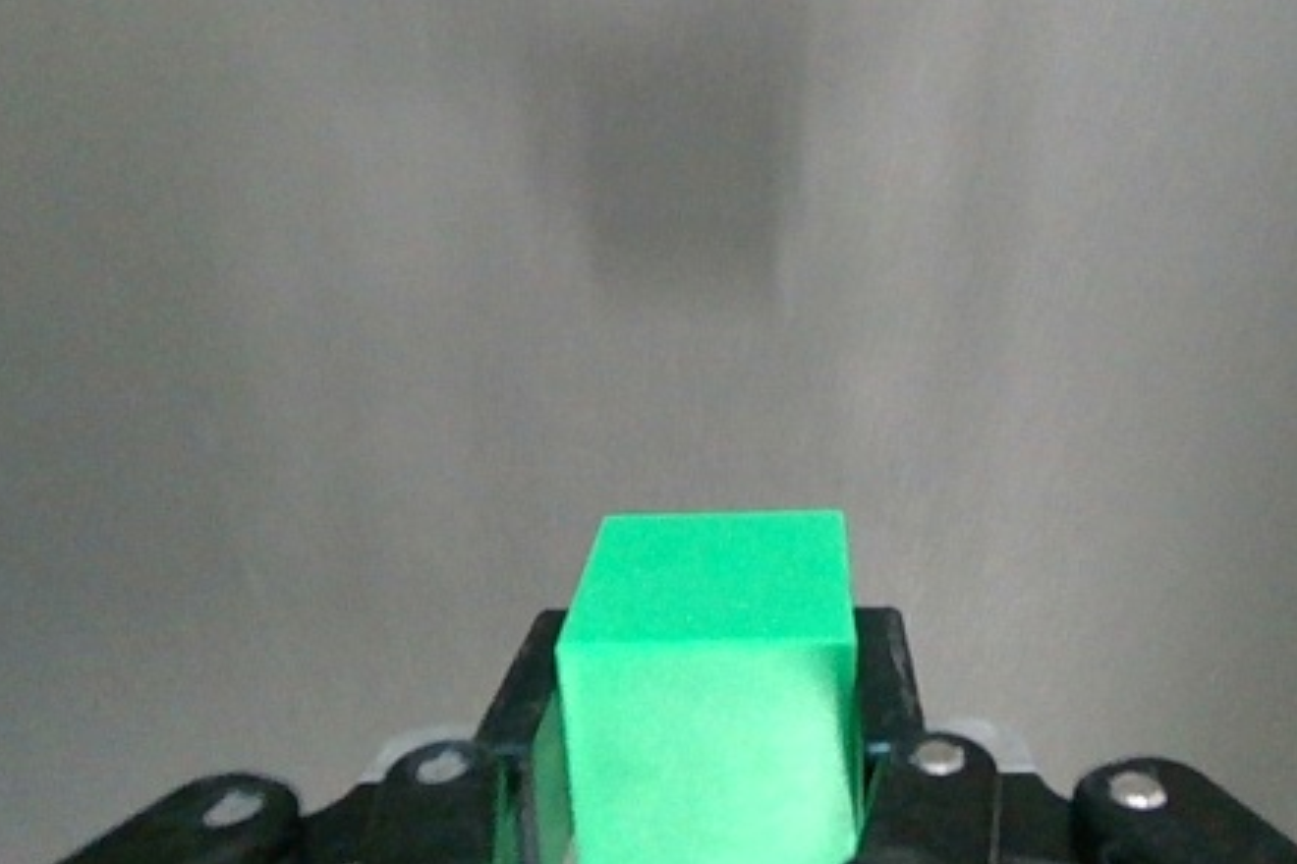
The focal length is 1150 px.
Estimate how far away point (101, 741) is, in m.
0.271
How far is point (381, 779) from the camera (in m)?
0.116
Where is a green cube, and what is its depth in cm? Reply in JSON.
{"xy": [708, 709], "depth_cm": 13.4}
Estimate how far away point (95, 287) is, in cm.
23.6
